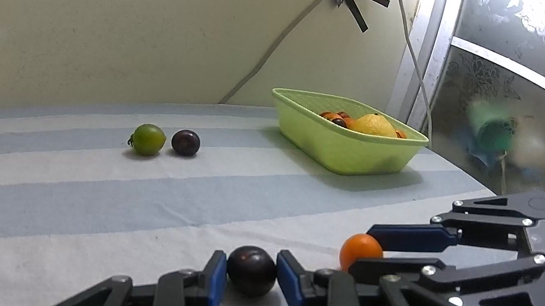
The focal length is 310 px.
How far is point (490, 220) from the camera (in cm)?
14.4
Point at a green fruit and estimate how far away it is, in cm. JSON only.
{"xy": [149, 138], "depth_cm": 26.0}
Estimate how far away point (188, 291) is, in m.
0.104
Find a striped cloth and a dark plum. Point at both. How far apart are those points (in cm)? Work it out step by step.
Striped cloth: pixel (44, 209), depth ≈ 17.5 cm
Dark plum: pixel (251, 271), depth ≈ 14.6 cm
Gap in the image plane ≈ 14.8 cm
Depth gap = 17.5 - 14.6 = 2.9 cm
Distance = √(gap in the image plane² + depth gap²) = √(14.8² + 2.9²) = 15.1 cm
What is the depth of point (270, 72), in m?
0.509
